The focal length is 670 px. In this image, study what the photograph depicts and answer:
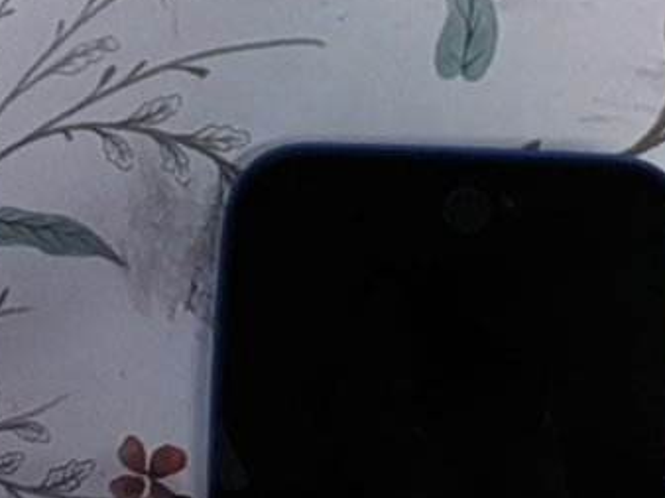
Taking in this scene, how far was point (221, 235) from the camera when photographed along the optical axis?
0.10m

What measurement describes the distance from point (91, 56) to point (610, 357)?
103 mm

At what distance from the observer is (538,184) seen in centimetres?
9.0

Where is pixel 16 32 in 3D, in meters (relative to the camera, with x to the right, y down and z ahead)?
(-0.065, -0.041, 0.121)

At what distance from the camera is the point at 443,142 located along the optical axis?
0.10 meters

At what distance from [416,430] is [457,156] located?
3.9 centimetres

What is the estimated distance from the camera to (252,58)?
0.11m

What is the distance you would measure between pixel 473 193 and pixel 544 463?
0.04 metres

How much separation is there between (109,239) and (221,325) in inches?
1.12

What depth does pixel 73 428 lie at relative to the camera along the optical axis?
0.11 metres

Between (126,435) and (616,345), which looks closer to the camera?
(616,345)

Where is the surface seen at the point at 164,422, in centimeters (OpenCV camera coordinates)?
(-2.8, 2.9, 10.8)

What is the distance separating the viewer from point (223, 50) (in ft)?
0.37

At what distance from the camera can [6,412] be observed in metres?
0.11

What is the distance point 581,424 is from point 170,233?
71 millimetres

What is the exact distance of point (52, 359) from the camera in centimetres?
11.2

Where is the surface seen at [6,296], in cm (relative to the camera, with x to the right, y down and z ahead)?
(-6.0, 0.9, 11.5)

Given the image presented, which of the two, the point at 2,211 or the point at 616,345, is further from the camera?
the point at 2,211

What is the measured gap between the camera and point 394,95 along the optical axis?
107 mm

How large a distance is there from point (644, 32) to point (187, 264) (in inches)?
3.42
